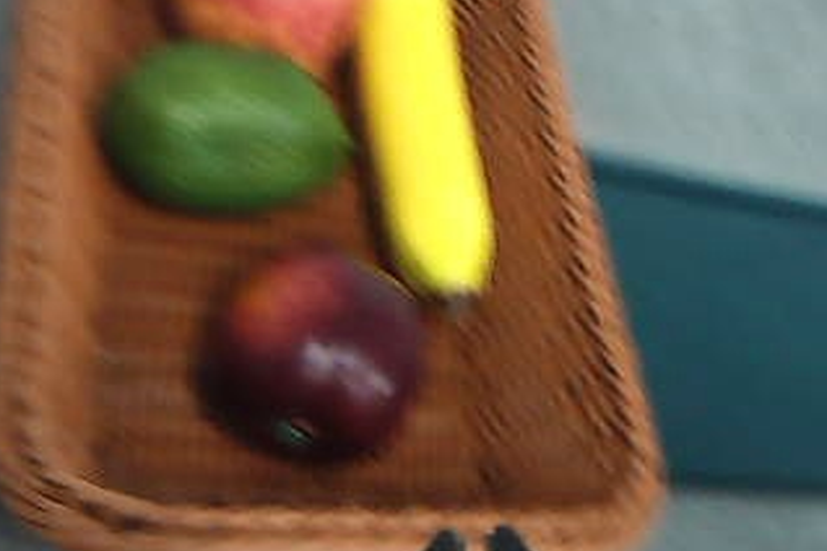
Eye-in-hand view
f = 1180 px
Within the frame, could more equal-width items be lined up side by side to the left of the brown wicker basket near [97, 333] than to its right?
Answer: no
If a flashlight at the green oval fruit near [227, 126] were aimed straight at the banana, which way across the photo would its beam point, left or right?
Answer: right
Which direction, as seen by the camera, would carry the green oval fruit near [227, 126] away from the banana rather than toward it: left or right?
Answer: left
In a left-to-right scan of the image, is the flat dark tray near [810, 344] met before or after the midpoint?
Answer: after
